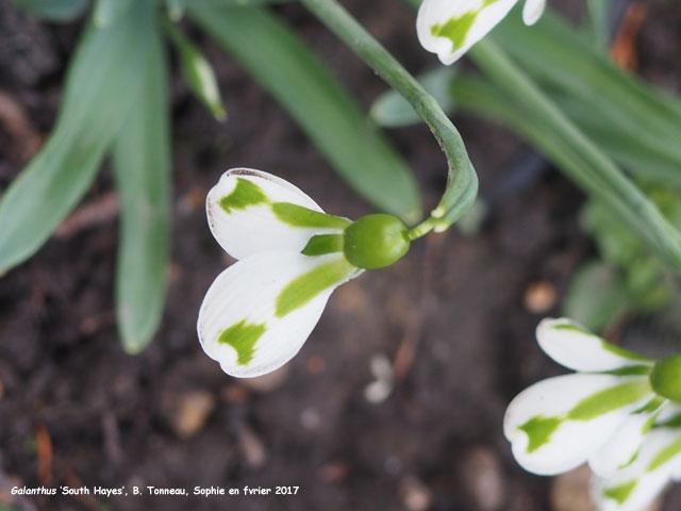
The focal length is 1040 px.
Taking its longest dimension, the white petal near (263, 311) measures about two centimetres.
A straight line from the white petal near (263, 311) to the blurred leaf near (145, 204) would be ten centimetres long.
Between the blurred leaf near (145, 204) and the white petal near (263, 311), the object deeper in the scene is the blurred leaf.
